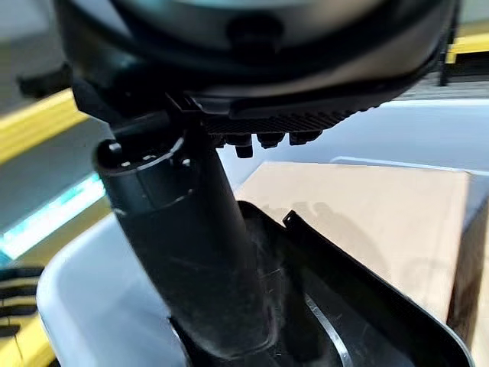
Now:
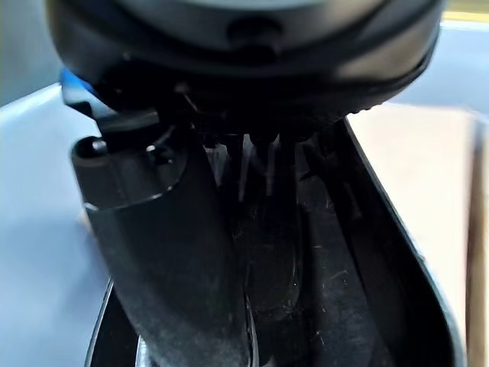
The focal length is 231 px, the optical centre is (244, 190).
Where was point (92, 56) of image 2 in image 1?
on the gripper
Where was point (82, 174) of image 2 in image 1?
on the gripper
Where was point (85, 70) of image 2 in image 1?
on the gripper
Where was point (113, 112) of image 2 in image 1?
on the gripper
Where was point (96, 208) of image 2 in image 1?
on the gripper
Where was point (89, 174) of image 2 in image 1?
on the gripper
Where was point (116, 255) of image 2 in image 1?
on the gripper
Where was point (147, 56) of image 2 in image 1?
on the gripper
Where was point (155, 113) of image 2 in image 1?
on the gripper
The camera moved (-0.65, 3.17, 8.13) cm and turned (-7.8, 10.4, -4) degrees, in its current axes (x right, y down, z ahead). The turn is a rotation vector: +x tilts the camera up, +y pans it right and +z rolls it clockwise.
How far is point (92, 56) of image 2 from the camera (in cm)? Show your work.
Match in image 1: it moves with the camera, so can't triangulate
Depth: about 4.8 cm
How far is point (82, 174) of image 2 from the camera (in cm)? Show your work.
Match in image 1: it moves with the camera, so can't triangulate
Depth: about 4.5 cm
